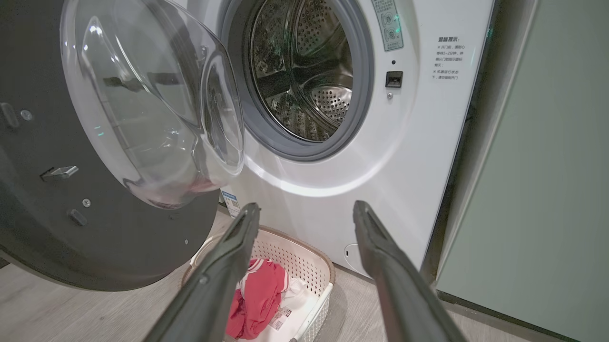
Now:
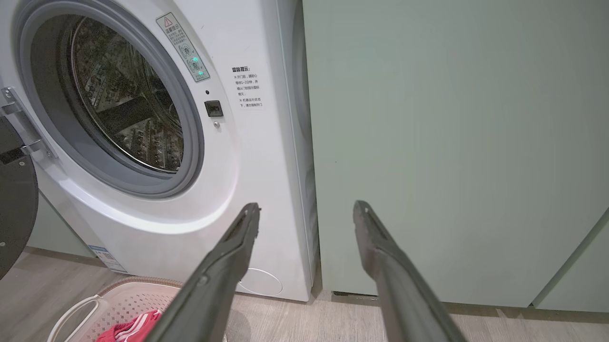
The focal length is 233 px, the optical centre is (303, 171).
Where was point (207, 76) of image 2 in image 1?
[400, 45]
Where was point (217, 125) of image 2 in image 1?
[390, 96]
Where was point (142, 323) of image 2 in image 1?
[260, 266]
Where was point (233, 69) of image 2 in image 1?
[439, 39]
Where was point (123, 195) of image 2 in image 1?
[268, 152]
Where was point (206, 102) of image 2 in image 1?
[388, 72]
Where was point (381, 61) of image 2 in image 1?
out of view
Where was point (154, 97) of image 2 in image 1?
[292, 72]
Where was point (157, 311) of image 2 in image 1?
[269, 260]
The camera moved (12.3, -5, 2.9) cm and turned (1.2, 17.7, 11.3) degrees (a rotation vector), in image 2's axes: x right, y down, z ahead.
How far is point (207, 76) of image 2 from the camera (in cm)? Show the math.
Match in image 1: (400, 45)
Lens distortion: small
Without the rotation = (400, 45) rotated by (-1.2, -17.7, -11.3) degrees = (299, 50)
Parallax in x = 299 - 207 = 92 px
Pixels from centre = 299 - 303 = -4 px
Depth = (focal length * move right - pixels from centre * move ahead) / parallax = (233 * 12.3 - (-4) * 2.9) / 92 = (2865.9 - (-11.6)) / 92 = 2877.5 / 92 = 31.3 cm
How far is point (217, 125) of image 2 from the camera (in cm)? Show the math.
Match in image 1: (390, 96)
Lens distortion: small
Without the rotation = (390, 96) rotated by (-1.2, -17.7, -11.3) degrees = (300, 97)
Parallax in x = 300 - 217 = 83 px
Pixels from centre = 300 - 303 = -3 px
Depth = (focal length * move right - pixels from centre * move ahead) / parallax = (233 * 12.3 - (-3) * 2.9) / 83 = (2865.9 - (-8.7)) / 83 = 2874.6 / 83 = 34.6 cm
